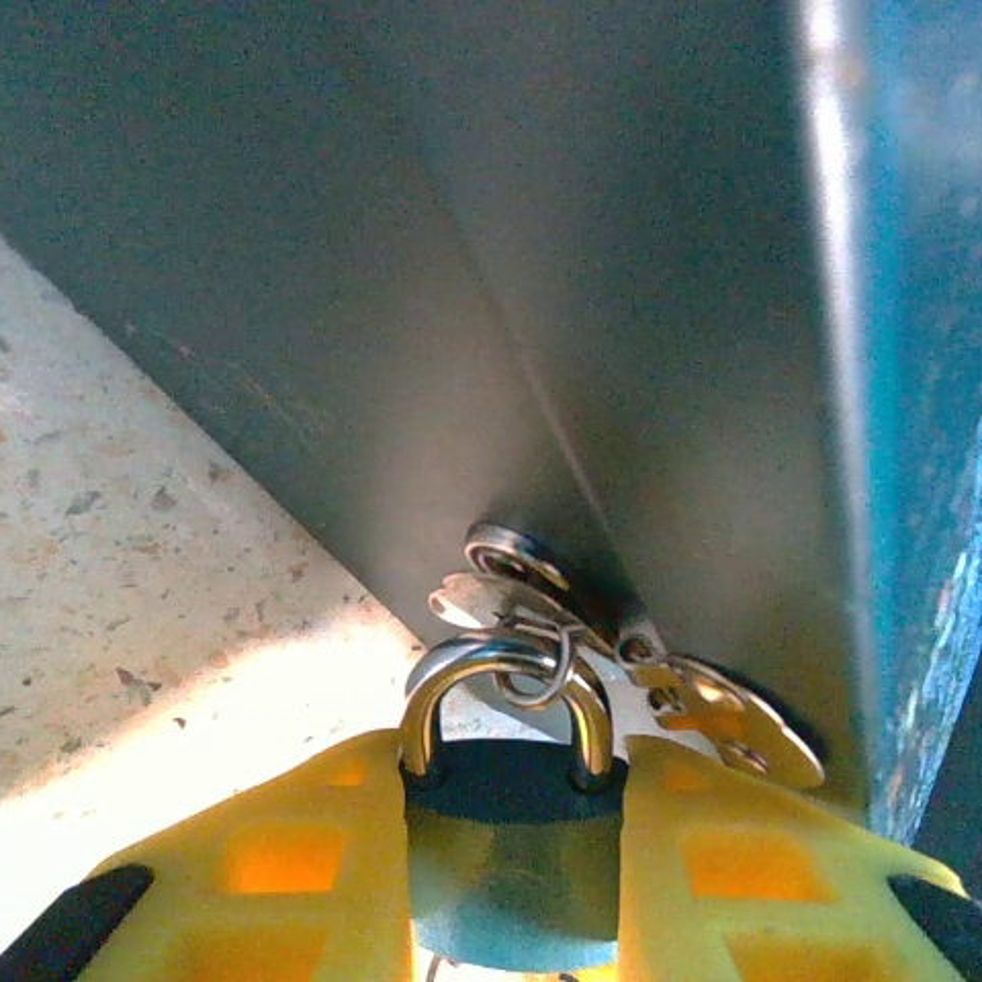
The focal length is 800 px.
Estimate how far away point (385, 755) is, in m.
0.08
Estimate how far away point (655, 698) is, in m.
0.09
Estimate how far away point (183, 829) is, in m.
0.07
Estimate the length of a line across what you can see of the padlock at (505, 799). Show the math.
True size ≈ 2.1 cm
Edge pixels: (406, 799), (620, 799)
Size in the image = 620 - 406 = 214 px
